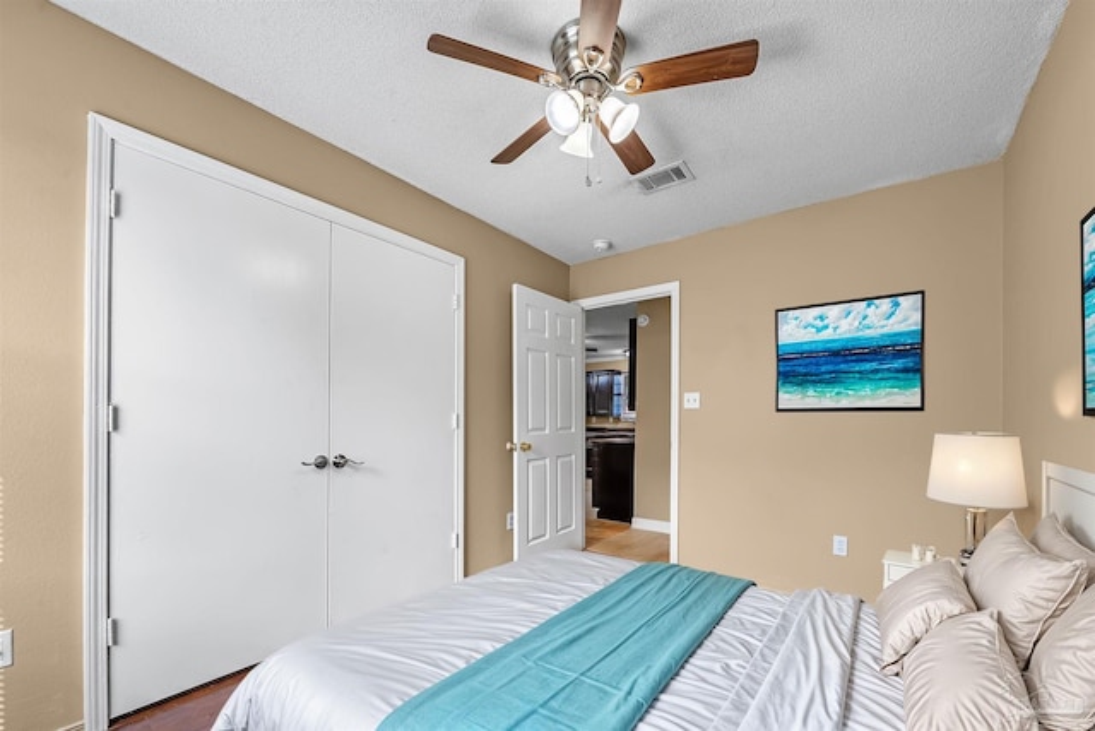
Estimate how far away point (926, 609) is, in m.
1.29
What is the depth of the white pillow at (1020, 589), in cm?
119.7
